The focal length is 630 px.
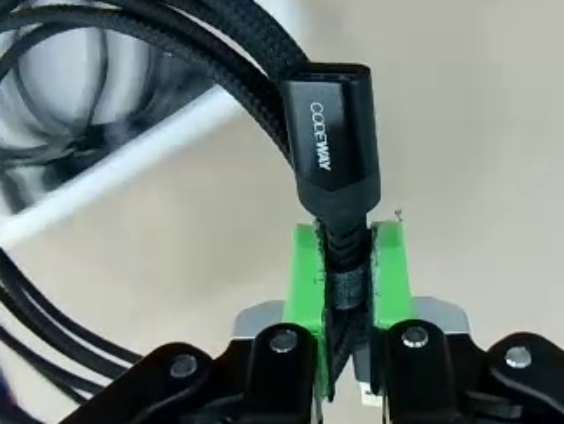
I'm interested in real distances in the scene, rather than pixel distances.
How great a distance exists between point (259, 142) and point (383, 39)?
0.11m

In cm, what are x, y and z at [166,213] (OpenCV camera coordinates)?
(-8.4, 0.2, 45.6)

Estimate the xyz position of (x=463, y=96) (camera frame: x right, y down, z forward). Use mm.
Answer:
(114, -72, 384)

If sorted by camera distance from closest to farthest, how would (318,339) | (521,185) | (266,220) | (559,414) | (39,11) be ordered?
(559,414)
(318,339)
(39,11)
(521,185)
(266,220)

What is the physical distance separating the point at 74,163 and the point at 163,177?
0.07 m

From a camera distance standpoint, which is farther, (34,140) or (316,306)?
(34,140)

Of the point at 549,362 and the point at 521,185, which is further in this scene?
the point at 521,185

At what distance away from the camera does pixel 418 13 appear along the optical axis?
0.39 m

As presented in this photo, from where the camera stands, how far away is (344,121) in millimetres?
130

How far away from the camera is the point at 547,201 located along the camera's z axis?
0.38 meters

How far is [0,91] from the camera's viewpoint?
449 millimetres

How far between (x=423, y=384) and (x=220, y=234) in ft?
1.15

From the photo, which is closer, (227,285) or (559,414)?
(559,414)

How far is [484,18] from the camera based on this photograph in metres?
0.37

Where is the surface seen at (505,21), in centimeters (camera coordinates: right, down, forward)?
(14.0, -11.9, 36.9)

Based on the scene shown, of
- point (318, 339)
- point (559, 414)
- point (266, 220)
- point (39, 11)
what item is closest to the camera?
point (559, 414)

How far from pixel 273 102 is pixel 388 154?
0.26 meters

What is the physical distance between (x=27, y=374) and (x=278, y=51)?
48.2cm

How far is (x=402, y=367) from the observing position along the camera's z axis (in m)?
0.11

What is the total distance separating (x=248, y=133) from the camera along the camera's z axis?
0.43 metres

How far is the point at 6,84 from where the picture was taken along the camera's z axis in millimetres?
447

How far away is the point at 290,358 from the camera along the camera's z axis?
11.0 centimetres

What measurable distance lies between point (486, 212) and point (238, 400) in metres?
0.32
